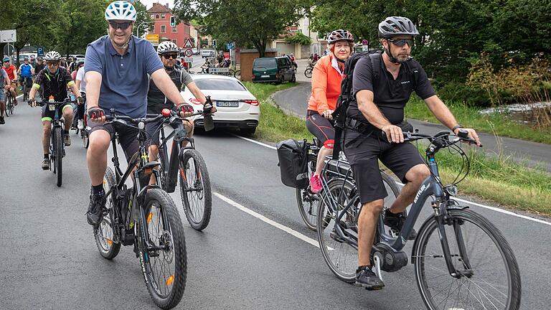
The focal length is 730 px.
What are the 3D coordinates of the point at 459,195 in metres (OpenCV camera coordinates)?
(2.49, 0.55, 9.94)

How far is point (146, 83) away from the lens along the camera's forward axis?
19.2 ft

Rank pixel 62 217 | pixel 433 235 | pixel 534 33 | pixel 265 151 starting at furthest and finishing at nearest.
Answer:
pixel 534 33 → pixel 265 151 → pixel 62 217 → pixel 433 235

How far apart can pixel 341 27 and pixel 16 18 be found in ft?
83.9

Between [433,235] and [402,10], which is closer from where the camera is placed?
[433,235]

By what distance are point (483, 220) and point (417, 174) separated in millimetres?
768

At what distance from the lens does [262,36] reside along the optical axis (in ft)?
191

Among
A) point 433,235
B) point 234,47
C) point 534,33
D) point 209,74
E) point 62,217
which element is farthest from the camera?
point 234,47

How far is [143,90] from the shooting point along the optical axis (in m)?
5.84

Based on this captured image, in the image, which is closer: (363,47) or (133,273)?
(133,273)

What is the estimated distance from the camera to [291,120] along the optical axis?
19422 mm

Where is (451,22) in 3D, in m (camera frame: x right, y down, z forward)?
(6.42, -4.82, 26.78)

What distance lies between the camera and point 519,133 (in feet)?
65.0

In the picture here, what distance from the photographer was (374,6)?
1156 inches

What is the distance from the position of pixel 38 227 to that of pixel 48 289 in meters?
2.29

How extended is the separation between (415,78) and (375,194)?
2.80 ft

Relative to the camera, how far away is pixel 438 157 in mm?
13164

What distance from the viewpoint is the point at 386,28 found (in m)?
4.83

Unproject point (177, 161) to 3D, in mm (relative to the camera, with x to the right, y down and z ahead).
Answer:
(-945, 66, 7094)

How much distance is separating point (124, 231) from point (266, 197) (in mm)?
4026

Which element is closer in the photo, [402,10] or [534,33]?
[534,33]

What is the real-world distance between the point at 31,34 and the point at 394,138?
59.1 meters

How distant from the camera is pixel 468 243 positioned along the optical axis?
4.24 metres
